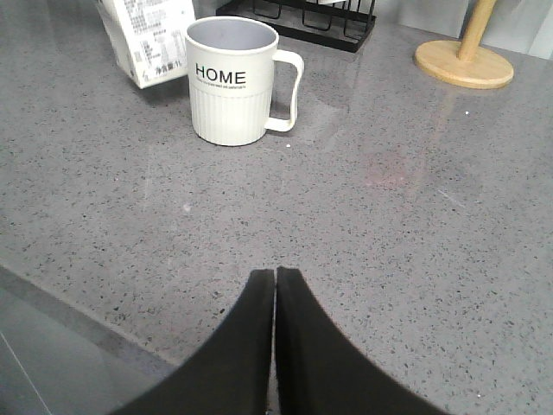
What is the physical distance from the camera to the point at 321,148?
1.390ft

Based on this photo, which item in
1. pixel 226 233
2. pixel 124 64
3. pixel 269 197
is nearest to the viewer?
pixel 226 233

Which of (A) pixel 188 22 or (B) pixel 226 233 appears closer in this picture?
(B) pixel 226 233

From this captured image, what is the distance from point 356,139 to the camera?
0.443m

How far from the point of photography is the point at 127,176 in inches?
14.37

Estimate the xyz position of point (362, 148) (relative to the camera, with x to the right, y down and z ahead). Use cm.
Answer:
(9.0, -5.0, 43.1)

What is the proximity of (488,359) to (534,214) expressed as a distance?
169 mm

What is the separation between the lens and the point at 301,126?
17.77 inches

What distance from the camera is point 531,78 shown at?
604mm

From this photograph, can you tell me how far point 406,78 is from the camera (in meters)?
0.567

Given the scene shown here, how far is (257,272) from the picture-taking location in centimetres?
11.0

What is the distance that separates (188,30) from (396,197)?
9.35 inches

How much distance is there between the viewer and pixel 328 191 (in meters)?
0.374

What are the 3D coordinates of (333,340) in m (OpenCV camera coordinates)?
(0.011, 0.026, 0.079)

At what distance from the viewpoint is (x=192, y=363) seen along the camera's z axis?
70 mm

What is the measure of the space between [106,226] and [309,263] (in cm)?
15.4

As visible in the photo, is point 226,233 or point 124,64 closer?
point 226,233

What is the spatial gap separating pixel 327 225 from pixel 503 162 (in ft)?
0.717

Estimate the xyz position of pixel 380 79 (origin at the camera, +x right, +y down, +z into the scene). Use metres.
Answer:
(0.140, -0.153, 0.558)

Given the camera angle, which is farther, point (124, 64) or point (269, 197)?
point (124, 64)

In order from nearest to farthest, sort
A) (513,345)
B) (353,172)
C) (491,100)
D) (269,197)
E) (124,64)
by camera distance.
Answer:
1. (513,345)
2. (269,197)
3. (353,172)
4. (124,64)
5. (491,100)

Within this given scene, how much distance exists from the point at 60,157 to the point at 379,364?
0.308 metres

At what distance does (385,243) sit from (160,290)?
17.2 centimetres
